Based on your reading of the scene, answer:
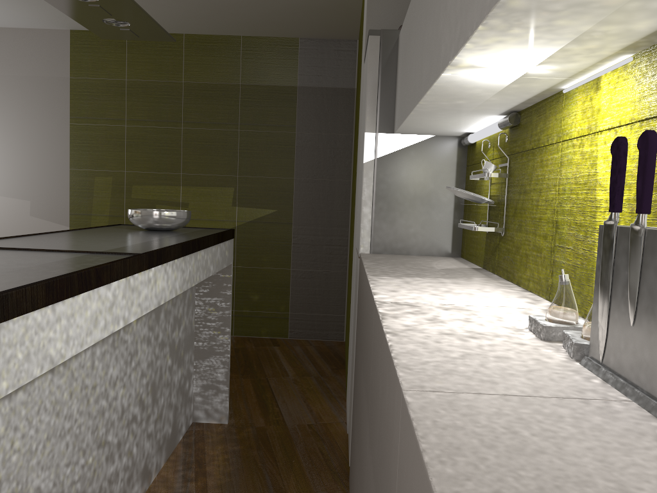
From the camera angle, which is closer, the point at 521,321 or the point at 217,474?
the point at 521,321

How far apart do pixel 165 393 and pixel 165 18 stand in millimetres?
3303

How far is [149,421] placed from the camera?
2528 mm

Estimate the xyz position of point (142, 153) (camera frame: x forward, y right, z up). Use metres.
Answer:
(5.23, -1.71, 0.85)

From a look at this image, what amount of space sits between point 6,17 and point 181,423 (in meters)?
3.93

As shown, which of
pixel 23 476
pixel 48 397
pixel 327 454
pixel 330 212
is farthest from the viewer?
pixel 330 212

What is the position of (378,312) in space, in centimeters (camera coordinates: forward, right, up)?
(125, 11, -14)

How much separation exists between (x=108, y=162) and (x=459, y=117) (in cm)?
411

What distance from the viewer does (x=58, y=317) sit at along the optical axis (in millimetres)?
1251

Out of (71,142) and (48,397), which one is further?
(71,142)

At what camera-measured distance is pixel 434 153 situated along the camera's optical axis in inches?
101

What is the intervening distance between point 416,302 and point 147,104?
4.47 meters

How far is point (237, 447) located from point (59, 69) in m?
3.98

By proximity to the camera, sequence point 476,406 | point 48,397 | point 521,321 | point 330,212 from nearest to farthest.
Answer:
point 476,406
point 521,321
point 48,397
point 330,212

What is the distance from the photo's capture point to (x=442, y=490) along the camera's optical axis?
49 cm

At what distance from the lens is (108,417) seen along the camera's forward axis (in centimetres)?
207

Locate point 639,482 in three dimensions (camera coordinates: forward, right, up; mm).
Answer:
(517, 283, -214)

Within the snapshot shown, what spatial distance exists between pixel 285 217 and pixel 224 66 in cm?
147

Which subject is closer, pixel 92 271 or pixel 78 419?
pixel 92 271

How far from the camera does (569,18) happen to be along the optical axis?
91cm

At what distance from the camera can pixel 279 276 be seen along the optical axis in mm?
5297

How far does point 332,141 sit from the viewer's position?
204 inches

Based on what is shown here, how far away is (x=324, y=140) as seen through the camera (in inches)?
204
